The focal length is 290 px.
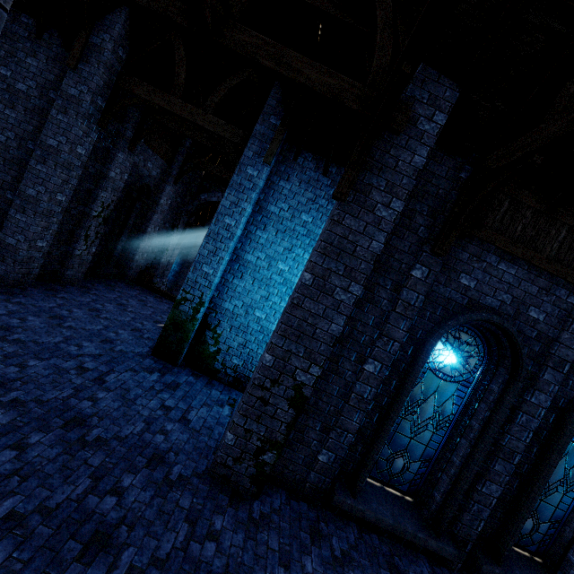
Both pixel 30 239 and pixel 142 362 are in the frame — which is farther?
pixel 30 239

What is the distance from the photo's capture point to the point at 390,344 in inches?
209

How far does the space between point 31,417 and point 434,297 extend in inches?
279

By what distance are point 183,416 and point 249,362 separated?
252cm

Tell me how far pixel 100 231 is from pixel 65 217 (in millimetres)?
1412

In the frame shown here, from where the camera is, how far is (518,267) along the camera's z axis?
5293 millimetres

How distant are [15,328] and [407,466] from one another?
9.10 m

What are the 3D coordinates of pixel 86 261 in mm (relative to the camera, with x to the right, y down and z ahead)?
(-7481, -954, 10711)

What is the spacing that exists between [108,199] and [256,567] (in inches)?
441

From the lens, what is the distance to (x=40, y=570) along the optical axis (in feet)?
9.64

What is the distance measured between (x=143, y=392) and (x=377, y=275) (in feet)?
18.6

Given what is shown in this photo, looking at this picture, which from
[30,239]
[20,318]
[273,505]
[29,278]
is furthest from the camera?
[29,278]

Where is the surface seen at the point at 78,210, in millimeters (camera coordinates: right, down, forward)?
(-7005, -2576, 9641)

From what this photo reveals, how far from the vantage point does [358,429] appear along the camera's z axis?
5480 mm

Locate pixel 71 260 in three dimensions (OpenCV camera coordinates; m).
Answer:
(-7.51, -0.92, 9.99)

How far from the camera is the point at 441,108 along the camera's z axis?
15.3 feet

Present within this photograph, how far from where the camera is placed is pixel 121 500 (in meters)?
3.98

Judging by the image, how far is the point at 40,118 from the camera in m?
8.15

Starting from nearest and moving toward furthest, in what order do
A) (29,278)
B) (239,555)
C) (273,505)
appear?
(239,555) → (273,505) → (29,278)

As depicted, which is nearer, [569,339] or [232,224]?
[569,339]

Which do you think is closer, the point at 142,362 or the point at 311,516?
the point at 311,516

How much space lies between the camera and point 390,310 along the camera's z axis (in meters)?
5.36

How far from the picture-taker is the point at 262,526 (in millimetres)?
4602
